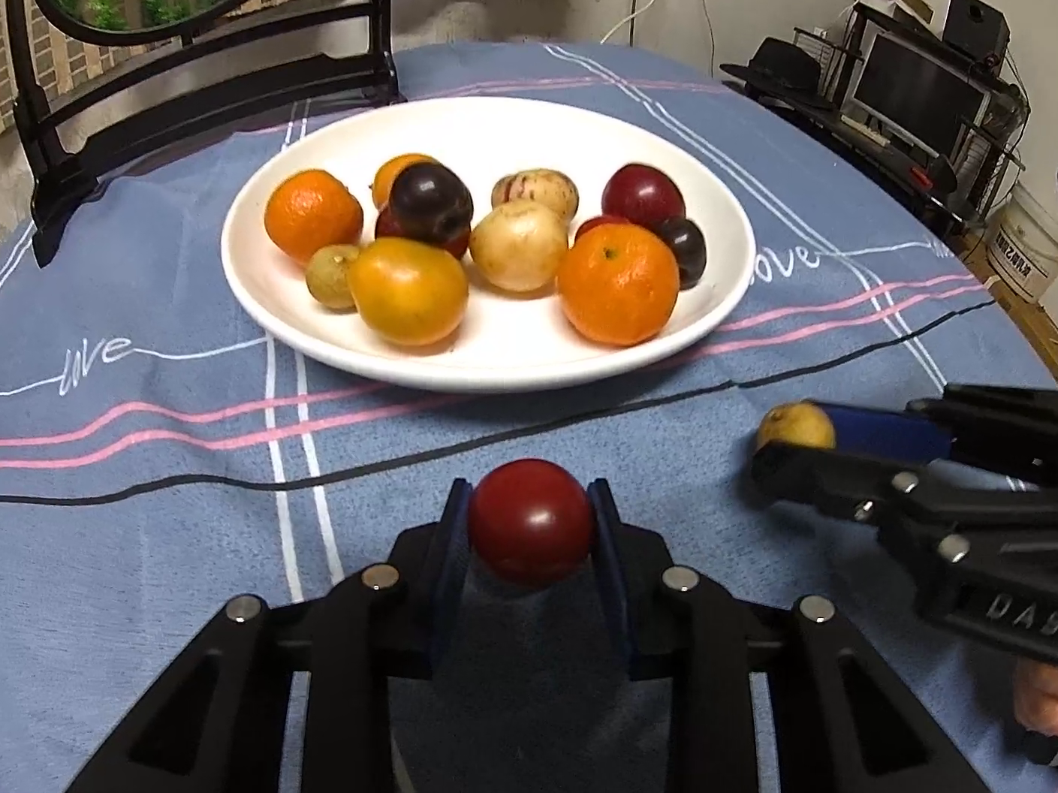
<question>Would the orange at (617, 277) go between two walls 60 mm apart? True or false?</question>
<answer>True.</answer>
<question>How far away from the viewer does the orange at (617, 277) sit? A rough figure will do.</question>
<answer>149 mm.</answer>
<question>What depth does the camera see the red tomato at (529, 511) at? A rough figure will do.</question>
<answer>101 mm.</answer>
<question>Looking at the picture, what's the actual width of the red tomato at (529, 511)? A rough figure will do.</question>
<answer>30 mm.</answer>
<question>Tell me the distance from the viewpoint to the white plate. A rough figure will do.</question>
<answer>172 mm.</answer>
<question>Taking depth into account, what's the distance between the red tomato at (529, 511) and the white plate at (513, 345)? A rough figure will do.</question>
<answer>82 mm.</answer>
